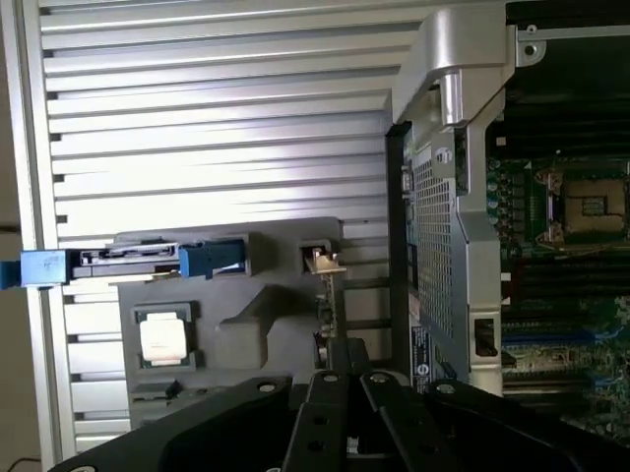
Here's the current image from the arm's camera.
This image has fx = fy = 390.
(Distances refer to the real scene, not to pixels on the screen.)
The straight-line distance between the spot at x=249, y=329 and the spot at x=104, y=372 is 238 millimetres.
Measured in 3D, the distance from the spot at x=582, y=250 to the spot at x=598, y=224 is 26 millimetres.
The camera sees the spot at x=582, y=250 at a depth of 342 millimetres.
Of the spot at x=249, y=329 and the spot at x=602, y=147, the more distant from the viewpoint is the spot at x=602, y=147.
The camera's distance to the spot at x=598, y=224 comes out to 338 millimetres.
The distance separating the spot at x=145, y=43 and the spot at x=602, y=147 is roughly 424 millimetres.
